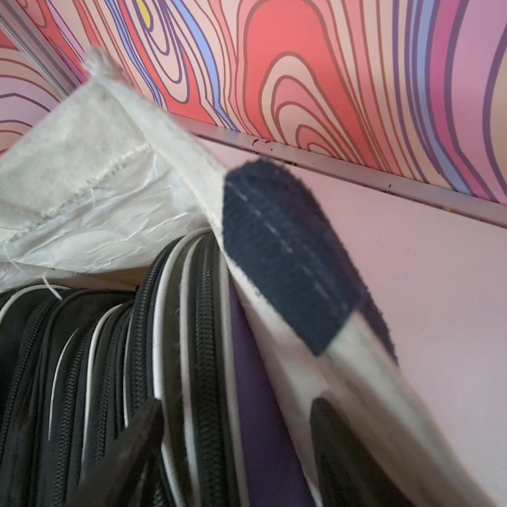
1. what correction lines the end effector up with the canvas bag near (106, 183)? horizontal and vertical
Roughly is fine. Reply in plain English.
Slide 61 mm left and 56 mm up.
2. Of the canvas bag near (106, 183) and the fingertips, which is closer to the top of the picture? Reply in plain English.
The canvas bag near (106, 183) is nearer the top of the picture than the fingertips.
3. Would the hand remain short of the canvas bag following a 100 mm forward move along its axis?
No.
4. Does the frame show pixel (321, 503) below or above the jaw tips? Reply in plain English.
In the frame, pixel (321, 503) is below the jaw tips.
